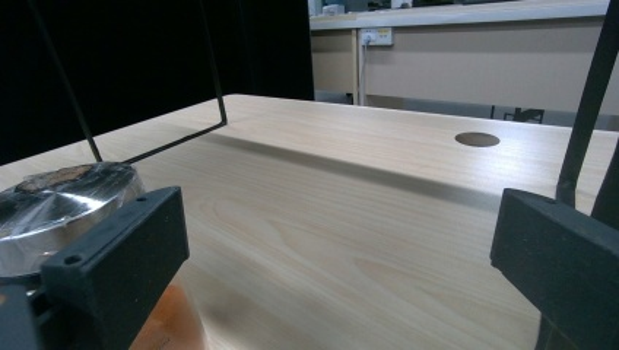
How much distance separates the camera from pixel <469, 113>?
Approximately 169.9 centimeters.
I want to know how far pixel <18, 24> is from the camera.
83.3 centimeters.
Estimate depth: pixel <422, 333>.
Close to 15.8 centimeters.
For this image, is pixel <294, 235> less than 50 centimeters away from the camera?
Yes
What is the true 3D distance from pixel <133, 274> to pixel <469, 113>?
It's about 189.6 centimeters.
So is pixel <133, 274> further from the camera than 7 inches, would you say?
No
